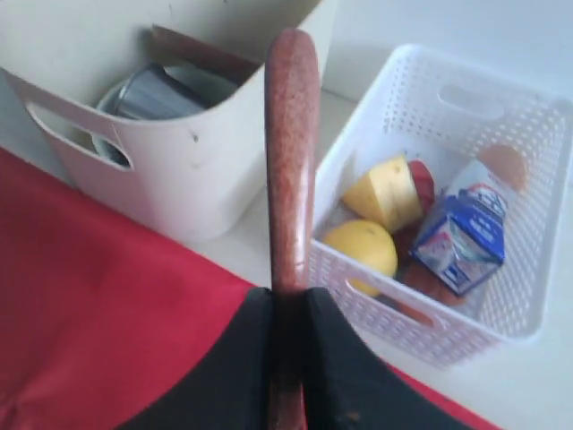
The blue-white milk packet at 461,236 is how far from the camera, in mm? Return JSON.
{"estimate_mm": 274}
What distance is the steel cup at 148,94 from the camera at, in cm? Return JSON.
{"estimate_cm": 32.8}
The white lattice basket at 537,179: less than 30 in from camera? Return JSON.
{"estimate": true}
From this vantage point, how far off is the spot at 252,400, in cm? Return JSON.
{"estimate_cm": 6.2}
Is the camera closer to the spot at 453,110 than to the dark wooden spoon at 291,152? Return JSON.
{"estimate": false}
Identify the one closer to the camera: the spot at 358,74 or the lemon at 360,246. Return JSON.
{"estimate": "lemon at 360,246"}
